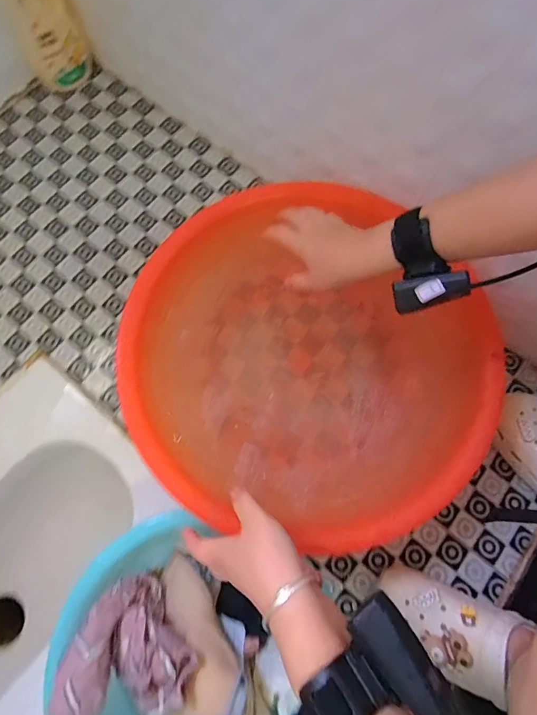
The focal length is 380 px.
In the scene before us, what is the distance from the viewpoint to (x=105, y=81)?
0.71m

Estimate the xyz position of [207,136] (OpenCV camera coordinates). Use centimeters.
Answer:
(-10.8, -39.2, 66.4)

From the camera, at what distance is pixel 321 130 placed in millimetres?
495

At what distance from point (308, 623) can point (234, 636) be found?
227 millimetres

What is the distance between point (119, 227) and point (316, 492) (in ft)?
1.74

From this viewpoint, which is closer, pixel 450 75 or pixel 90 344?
pixel 450 75

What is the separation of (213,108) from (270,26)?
0.19 meters

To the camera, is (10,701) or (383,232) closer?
(383,232)

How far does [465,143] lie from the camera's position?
15.98 inches

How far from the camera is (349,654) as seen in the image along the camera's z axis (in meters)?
0.27

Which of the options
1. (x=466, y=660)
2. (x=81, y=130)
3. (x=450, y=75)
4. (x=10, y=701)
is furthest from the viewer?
(x=81, y=130)

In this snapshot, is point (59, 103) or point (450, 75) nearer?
point (450, 75)

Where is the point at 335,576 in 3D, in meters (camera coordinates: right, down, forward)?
(0.087, 0.288, 0.516)

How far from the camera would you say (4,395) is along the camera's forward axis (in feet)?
1.87

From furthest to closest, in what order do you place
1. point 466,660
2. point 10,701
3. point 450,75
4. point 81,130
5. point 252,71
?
point 81,130
point 10,701
point 252,71
point 466,660
point 450,75

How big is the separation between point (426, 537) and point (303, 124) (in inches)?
23.02

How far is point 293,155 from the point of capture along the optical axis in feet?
1.86

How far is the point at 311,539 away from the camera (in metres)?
0.42

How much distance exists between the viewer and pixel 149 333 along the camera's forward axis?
1.685 ft

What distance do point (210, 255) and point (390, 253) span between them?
0.929 feet

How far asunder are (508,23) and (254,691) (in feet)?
2.25

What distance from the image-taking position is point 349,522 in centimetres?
46.6

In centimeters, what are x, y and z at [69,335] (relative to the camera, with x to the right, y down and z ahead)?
(-31.4, -3.5, 59.6)
